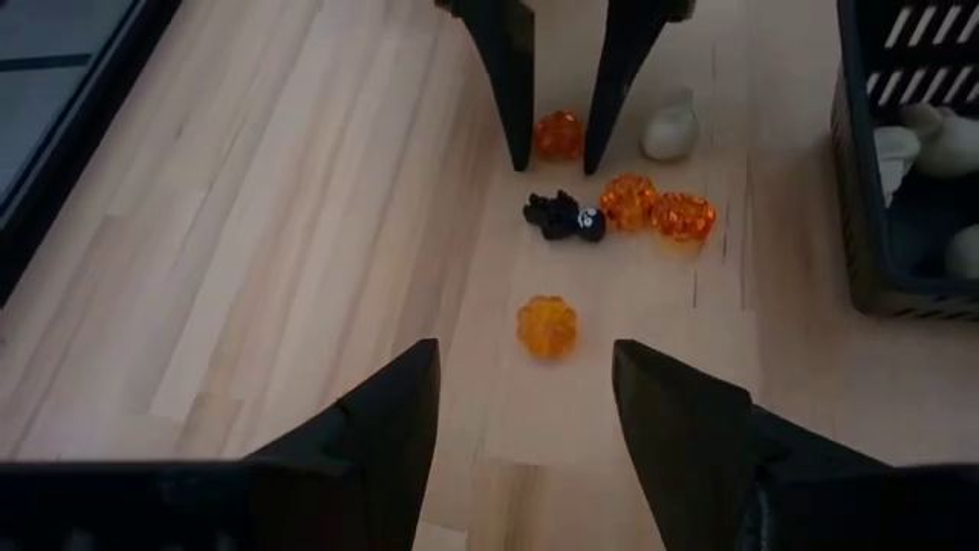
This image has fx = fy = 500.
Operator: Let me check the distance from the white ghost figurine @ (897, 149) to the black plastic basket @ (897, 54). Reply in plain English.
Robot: Straight-line distance, the white ghost figurine @ (897, 149) to the black plastic basket @ (897, 54): 3.5 centimeters.
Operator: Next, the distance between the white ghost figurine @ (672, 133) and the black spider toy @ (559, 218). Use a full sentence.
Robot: As the crow flies, the white ghost figurine @ (672, 133) to the black spider toy @ (559, 218) is 5.8 centimeters.
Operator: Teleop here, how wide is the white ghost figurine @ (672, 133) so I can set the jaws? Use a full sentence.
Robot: Width-wise, the white ghost figurine @ (672, 133) comes in at 2.0 centimeters.
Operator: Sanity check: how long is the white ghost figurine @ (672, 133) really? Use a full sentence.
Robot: Measured along its longest side, the white ghost figurine @ (672, 133) is about 2.8 centimeters.
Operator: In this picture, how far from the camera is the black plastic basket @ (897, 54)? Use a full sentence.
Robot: The camera is separated from the black plastic basket @ (897, 54) by 17.5 centimeters.
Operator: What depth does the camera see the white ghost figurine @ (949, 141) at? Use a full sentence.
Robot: The white ghost figurine @ (949, 141) lies at roughly 16.9 centimeters from the camera.
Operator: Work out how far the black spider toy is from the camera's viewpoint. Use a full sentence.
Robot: The photo places the black spider toy at a depth of 20.7 centimeters.
